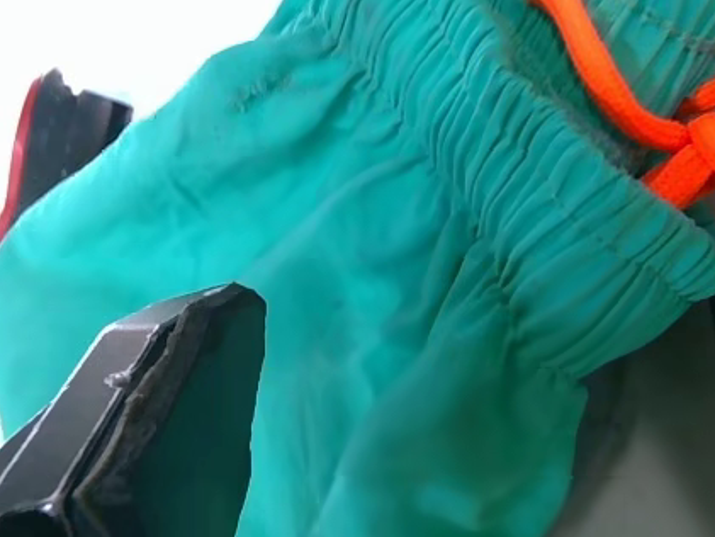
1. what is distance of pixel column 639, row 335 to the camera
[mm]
roughly 87mm
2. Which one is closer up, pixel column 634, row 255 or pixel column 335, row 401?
pixel column 634, row 255
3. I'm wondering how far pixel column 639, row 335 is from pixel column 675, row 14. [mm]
roughly 48mm
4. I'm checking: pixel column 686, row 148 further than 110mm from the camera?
no
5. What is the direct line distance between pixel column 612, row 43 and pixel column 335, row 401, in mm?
roughly 74mm
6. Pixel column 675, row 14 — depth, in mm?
roughly 91mm
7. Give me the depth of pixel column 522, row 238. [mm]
roughly 92mm
